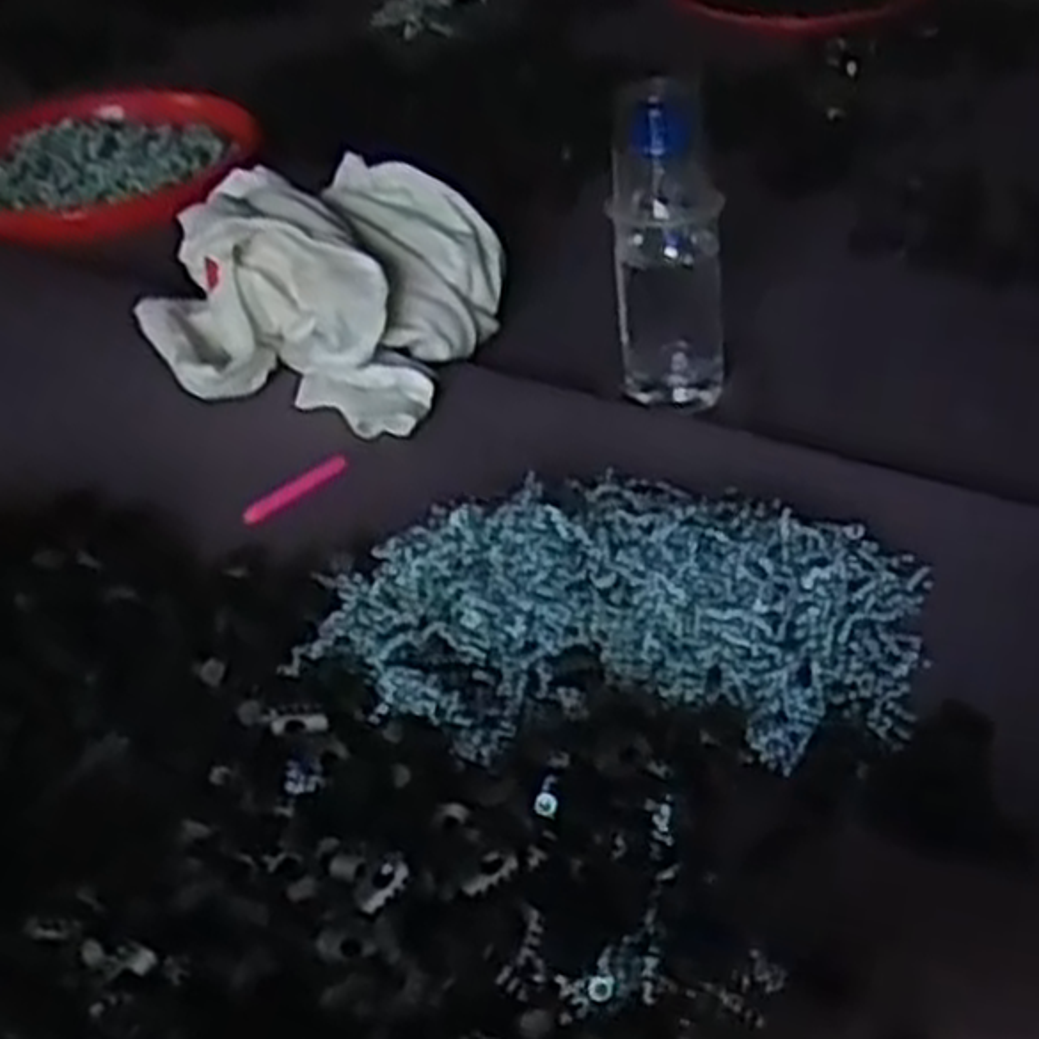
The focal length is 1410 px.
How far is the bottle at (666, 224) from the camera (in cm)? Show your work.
Endpoints: (666, 77), (664, 404)
Actual span ≈ 18.1 cm
Span in pixels = √((666 − 664)² + (404 − 77)²) = 327 px
Distance = focal length × actual span ÷ span in pixels = 1410 × 18.1 ÷ 327 = 78.0 cm
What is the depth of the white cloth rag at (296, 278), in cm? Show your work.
Endpoints: (137, 302), (501, 302)
Actual span ≈ 21.5 cm
Span in pixels = 501 − 137 = 364 px
Distance = focal length × actual span ÷ span in pixels = 1410 × 21.5 ÷ 364 = 83.3 cm
